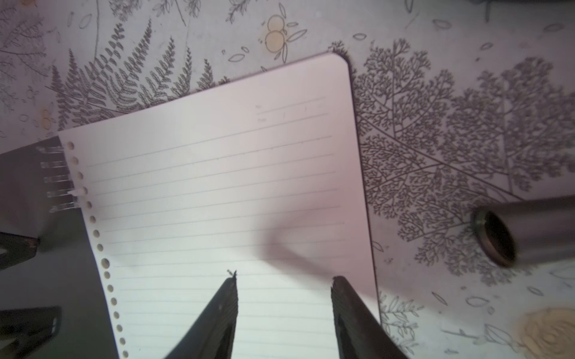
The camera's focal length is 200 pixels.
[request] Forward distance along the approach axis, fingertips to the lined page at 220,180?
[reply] 0.037m
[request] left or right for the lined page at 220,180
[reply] left
